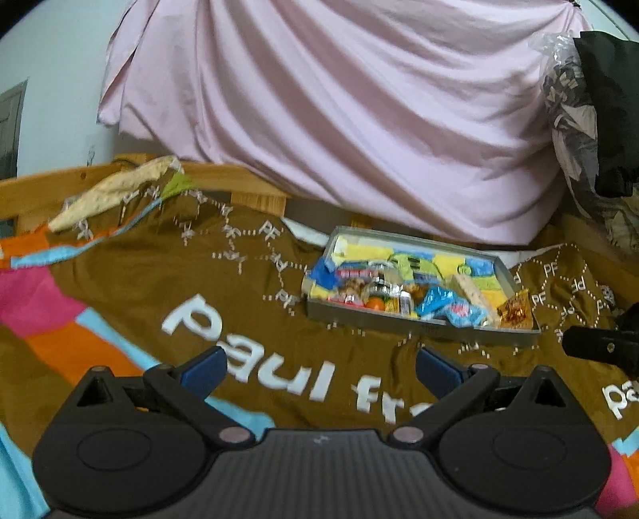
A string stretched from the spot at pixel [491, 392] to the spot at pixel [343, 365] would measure 243 mm.
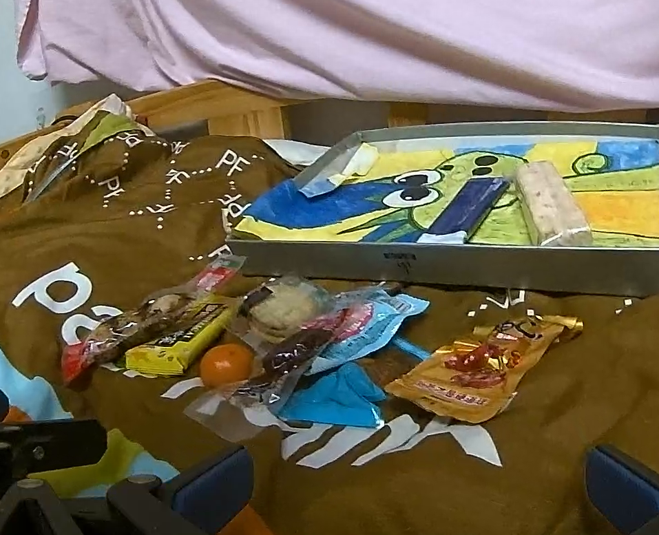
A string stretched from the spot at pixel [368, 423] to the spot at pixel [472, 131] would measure 385 mm.
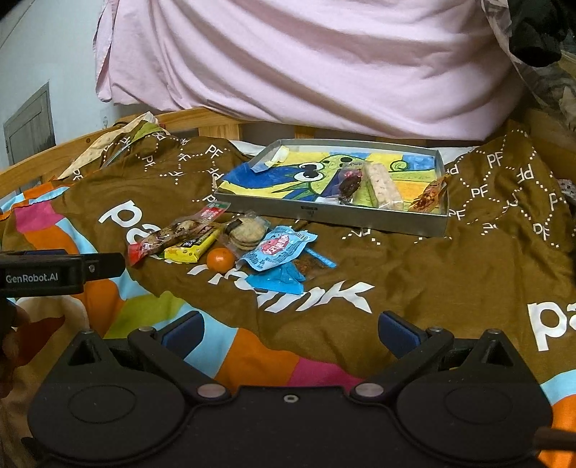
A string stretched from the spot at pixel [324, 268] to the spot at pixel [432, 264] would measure 119 mm.
